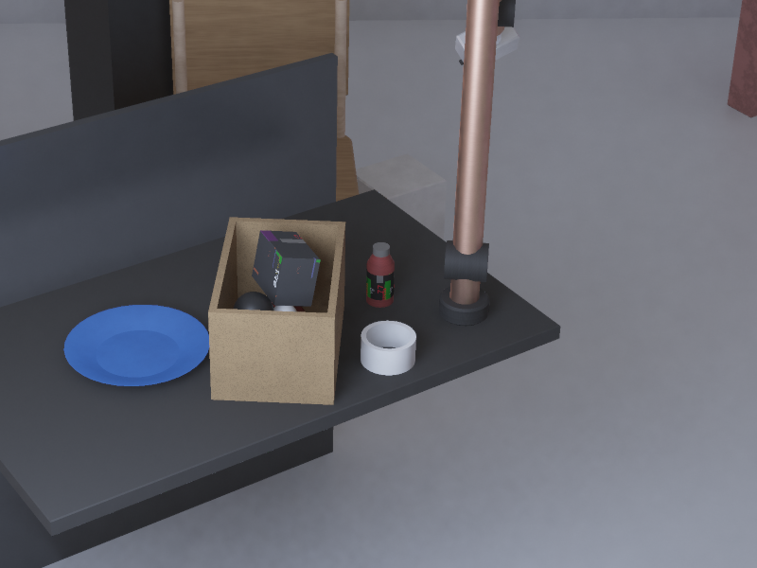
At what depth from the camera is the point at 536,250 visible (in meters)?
4.748

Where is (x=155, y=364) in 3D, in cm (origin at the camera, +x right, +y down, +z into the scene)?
(-37.2, 13.5, 292.7)

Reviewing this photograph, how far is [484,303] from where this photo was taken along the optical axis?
305.3cm

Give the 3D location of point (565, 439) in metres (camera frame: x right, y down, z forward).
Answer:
(0.431, 0.359, 4.036)

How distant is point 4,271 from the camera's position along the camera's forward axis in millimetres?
3231

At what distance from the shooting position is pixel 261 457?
3852 mm

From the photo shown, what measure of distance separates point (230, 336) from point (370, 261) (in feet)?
1.239

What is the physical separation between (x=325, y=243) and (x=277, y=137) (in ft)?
1.644

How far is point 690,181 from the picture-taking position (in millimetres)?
5098

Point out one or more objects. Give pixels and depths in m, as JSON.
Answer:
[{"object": "box", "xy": [286, 268], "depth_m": 2.846}, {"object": "plate", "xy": [136, 345], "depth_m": 2.975}]

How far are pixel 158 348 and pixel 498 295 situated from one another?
0.619 m

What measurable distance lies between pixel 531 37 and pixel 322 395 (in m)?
3.308

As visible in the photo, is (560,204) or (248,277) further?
(560,204)

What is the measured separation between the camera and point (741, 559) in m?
3.697

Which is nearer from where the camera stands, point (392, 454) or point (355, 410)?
point (355, 410)

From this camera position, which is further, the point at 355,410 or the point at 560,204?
the point at 560,204

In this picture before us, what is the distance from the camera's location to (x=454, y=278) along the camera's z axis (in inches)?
119.06

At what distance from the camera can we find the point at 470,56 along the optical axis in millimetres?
2876
